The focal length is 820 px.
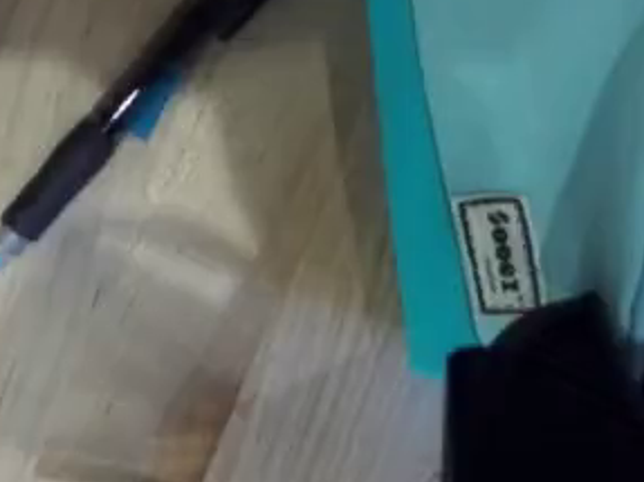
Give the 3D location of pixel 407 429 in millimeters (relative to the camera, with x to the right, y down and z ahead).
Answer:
(28, 60, 260)

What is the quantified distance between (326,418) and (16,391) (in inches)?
3.45

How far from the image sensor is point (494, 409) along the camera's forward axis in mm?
141

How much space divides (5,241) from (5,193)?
0.041ft

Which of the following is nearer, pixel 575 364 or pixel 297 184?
pixel 575 364

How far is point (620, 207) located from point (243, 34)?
11.9 centimetres

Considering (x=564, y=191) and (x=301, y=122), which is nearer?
(x=564, y=191)

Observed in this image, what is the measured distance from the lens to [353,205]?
0.805ft

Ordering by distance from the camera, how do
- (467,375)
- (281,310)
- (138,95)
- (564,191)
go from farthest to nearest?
(281,310) > (138,95) > (564,191) > (467,375)

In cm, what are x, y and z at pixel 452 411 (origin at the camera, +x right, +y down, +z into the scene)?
(2.3, 3.0, 14.3)

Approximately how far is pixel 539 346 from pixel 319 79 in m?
0.113

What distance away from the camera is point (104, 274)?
0.237 meters

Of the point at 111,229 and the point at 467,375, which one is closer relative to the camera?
the point at 467,375

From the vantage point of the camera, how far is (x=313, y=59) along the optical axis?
237 millimetres

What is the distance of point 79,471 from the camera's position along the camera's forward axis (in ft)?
0.802

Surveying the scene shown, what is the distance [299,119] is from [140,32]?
48 mm

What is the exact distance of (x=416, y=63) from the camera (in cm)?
19.0

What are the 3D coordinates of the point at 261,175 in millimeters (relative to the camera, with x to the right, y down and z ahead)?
(-17, -19, 240)

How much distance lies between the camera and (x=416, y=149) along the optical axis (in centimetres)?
19.4

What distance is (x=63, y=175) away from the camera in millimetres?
224

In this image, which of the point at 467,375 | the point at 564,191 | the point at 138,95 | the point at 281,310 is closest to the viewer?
the point at 467,375

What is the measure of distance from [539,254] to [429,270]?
0.028m

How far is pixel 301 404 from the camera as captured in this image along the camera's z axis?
25.2 centimetres
